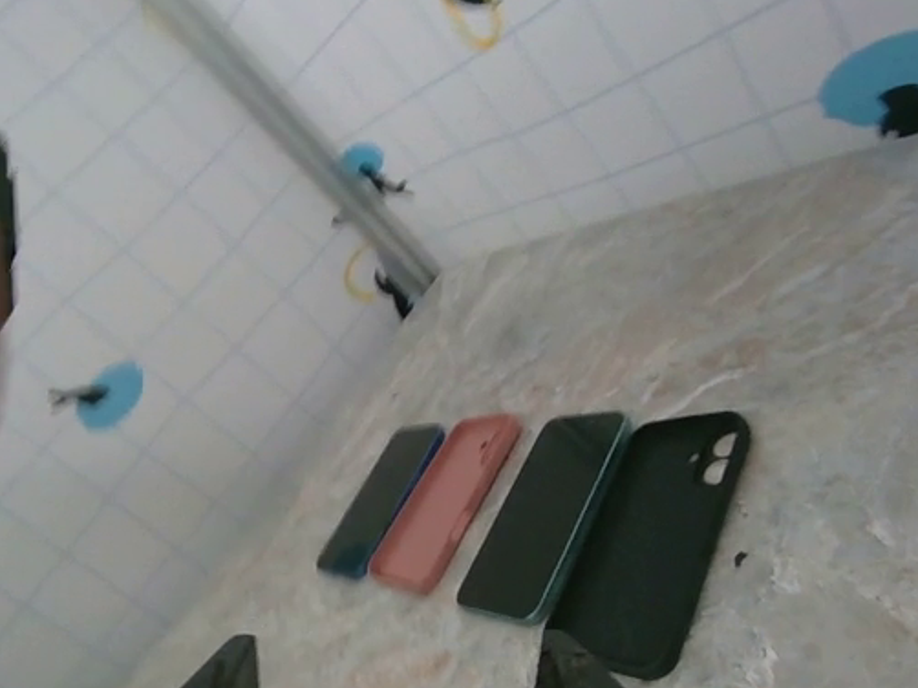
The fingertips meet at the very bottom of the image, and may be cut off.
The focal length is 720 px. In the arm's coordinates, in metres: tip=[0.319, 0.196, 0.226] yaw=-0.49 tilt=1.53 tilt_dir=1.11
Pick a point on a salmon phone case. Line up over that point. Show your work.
Salmon phone case: at (419, 546)
Where the gripper would land: (399, 670)
Gap right in the image ~ -0.159 m (measured in the arm's xy plane; from this camera angle, the point appears right of the landing spot)
Gap up in the image ~ 0.331 m
Image right, in the arm's axes = (cos(yaw), sin(yaw)) = (cos(-0.49), sin(-0.49)) = (0.882, -0.471)
Image up, in the arm's axes = (-sin(yaw), cos(yaw)) = (0.471, 0.882)
Move = gap right * image right + gap up * image up = -0.159 * (0.882, -0.471) + 0.331 * (0.471, 0.882) = (0.016, 0.367) m
Goal = tip + move = (0.319, 0.196) + (0.016, 0.367) = (0.335, 0.563) m
Distance to move = sqrt(0.016**2 + 0.367**2) = 0.367 m
Lined up already (within 0.02 m)? 0.367 >= 0.02, so no
